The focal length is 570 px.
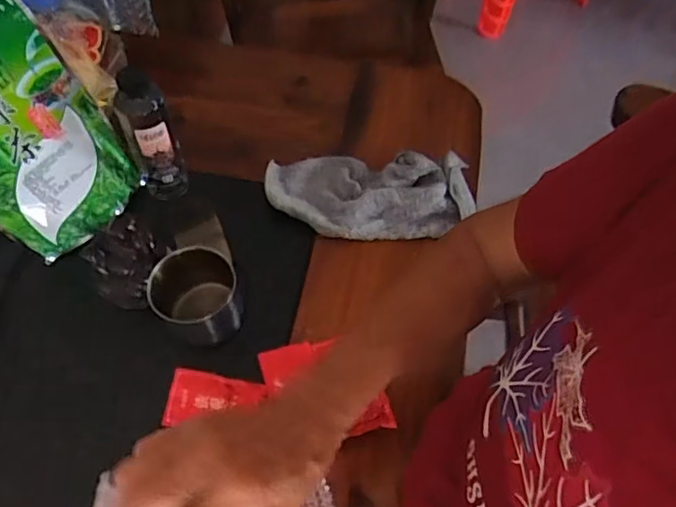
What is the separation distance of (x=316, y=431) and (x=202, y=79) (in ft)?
1.992

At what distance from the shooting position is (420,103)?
82.4cm

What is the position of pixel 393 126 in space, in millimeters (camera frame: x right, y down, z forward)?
(79, -182, 817)

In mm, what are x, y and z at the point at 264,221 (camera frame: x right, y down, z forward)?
(-88, -39, 689)

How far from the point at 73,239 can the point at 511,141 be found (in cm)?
166.0

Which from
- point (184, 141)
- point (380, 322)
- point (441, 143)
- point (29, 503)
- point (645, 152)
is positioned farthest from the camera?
point (441, 143)

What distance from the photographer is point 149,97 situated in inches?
23.47

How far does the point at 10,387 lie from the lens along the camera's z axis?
1.945ft

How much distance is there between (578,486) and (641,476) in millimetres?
38

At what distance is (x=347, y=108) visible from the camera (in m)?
0.780

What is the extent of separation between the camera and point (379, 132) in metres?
0.810

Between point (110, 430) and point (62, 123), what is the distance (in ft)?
1.108

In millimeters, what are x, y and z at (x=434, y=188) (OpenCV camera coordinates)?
(116, -78, 687)

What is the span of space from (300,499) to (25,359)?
1.438 feet

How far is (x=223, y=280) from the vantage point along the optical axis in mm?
643

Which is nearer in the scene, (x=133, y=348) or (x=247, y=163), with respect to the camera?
(x=133, y=348)

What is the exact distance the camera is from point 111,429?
0.594 m

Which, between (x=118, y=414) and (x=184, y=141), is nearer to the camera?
(x=118, y=414)

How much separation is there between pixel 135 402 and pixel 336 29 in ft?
3.613

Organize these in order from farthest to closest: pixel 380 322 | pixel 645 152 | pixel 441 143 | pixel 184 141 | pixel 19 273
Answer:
1. pixel 441 143
2. pixel 184 141
3. pixel 19 273
4. pixel 380 322
5. pixel 645 152

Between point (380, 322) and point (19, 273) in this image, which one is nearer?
point (380, 322)

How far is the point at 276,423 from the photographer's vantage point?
303 mm

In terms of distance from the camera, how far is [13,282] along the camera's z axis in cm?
65.9
